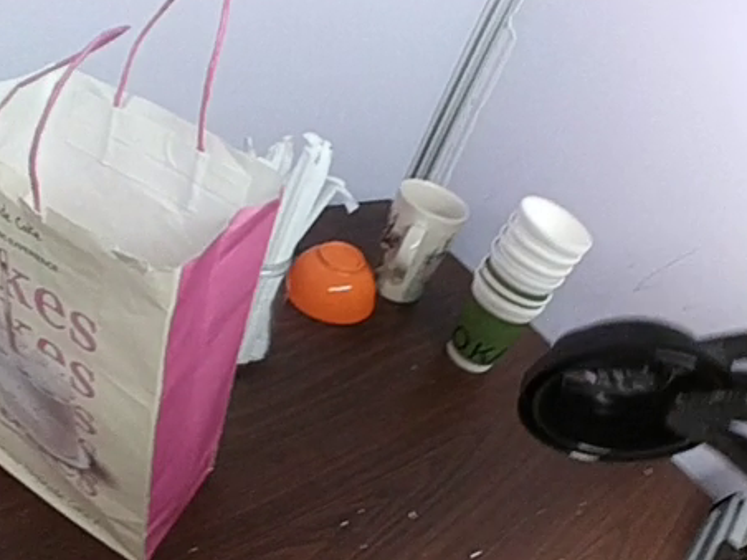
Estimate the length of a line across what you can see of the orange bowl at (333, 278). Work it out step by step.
Real size ≈ 9.7 cm
Edge pixels: (331, 242), (331, 322)
Apparent size = 322 − 242 = 80 px
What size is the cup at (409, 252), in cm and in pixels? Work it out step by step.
Real size ≈ 15.7 cm
Edge pixels: (388, 298), (440, 187)
Apparent size = √((440 − 388)² + (298 − 187)²) = 123 px
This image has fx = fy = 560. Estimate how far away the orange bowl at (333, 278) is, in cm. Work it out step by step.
Depth = focal length × real size ÷ apparent size = 560 × 9.7 ÷ 80 = 67.9 cm
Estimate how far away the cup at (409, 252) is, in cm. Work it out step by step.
Depth = focal length × real size ÷ apparent size = 560 × 15.7 ÷ 123 = 71.5 cm
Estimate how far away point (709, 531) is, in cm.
62.6
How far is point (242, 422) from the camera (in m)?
0.484
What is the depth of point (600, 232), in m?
0.771
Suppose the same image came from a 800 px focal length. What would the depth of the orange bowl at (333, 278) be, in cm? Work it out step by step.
Depth = focal length × real size ÷ apparent size = 800 × 9.7 ÷ 80 = 97.0 cm
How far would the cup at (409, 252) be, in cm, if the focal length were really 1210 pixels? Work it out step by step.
Depth = focal length × real size ÷ apparent size = 1210 × 15.7 ÷ 123 = 154.4 cm
